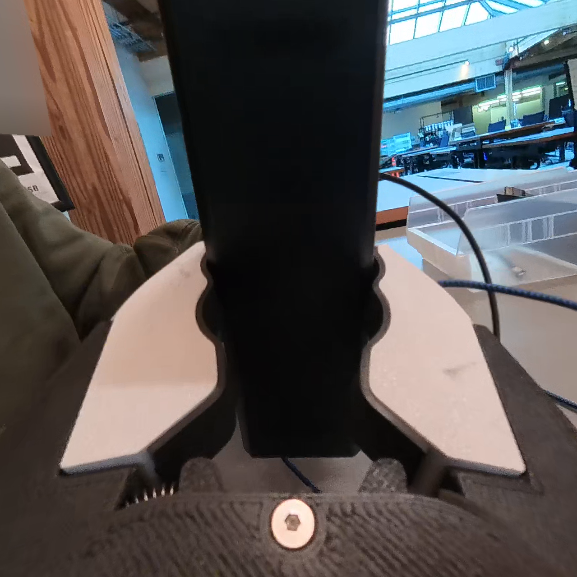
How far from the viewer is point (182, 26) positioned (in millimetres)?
76

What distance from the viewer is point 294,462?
0.239 meters

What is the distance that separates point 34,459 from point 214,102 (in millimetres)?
80

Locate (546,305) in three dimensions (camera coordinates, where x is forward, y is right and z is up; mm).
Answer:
(365, 261, -16)

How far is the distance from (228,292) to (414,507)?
7.5 centimetres

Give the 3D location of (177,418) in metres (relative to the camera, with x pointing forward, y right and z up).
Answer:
(0.069, -0.021, -0.024)

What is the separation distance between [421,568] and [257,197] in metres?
0.080

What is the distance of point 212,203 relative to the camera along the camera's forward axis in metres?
0.096

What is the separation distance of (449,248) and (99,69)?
35.97 inches

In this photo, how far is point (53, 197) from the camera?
77.5 centimetres

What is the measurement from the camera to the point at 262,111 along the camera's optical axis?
0.084 meters

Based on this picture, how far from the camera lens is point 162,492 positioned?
0.226ft

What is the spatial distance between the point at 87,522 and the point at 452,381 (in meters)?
0.068

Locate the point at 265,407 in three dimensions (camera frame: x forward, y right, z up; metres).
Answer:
(0.132, -0.008, -0.042)

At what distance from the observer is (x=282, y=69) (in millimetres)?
80

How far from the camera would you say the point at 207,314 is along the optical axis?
99 millimetres

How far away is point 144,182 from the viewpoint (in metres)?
0.976
